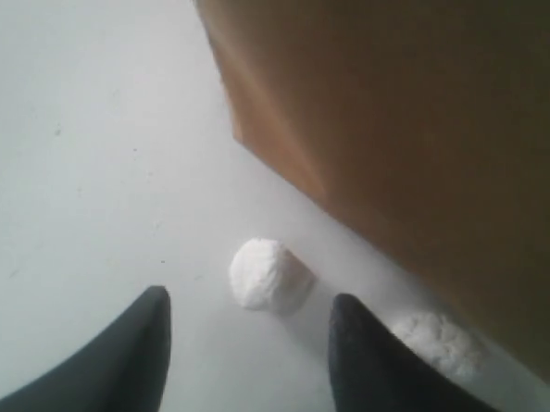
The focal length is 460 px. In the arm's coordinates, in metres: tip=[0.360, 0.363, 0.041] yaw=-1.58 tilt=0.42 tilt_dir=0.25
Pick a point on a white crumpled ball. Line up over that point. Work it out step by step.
White crumpled ball: at (271, 273)
Spot straight below the gripper: (254, 313)
Offset right in the image: about 0.005 m
Offset up in the image: about 0.012 m
Image right, in the arm's axes = (cos(yaw), sin(yaw)) = (cos(-1.58), sin(-1.58)) = (-0.009, -1.000)
Image up, in the arm's axes = (-sin(yaw), cos(yaw)) = (1.000, -0.009)
Move = offset right * image right + offset up * image up = 0.005 * (-0.009, -1.000) + 0.012 * (1.000, -0.009) = (0.012, -0.005) m
Goal = tip + move = (0.360, 0.363) + (0.012, -0.005) = (0.372, 0.358) m
Distance to move = sqrt(0.012^2 + (-0.005)^2) = 0.013 m
Already lined up (within 0.02 m)? 0.013 < 0.02, so yes
